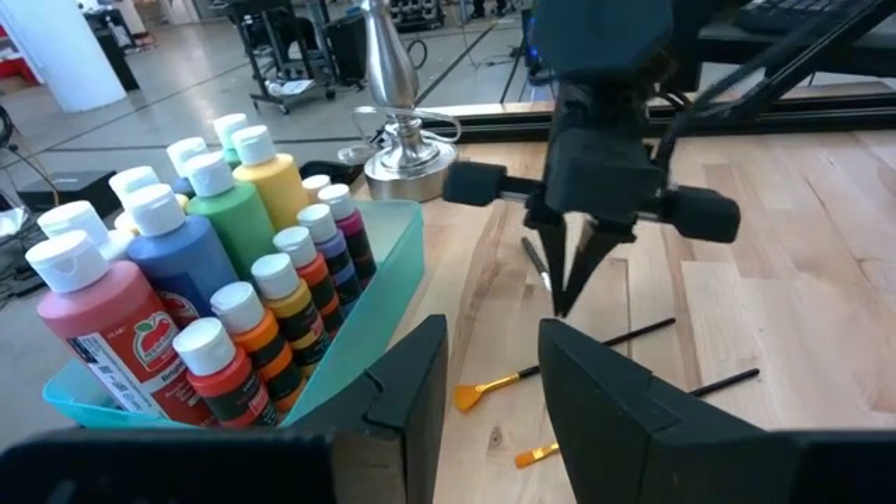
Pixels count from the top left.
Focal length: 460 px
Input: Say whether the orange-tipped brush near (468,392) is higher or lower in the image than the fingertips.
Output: lower
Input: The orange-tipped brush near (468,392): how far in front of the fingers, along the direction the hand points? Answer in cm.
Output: 17.0
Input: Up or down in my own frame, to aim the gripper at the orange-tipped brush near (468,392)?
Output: down
